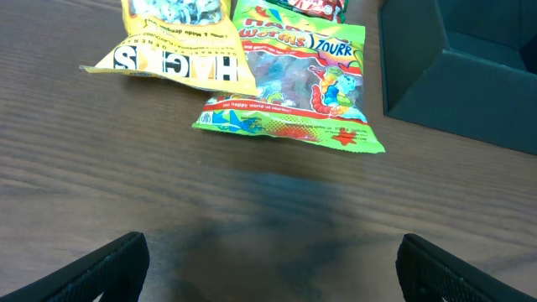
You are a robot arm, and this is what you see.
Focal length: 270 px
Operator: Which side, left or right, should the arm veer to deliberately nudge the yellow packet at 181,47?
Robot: left
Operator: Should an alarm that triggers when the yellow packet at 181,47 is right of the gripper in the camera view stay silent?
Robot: yes
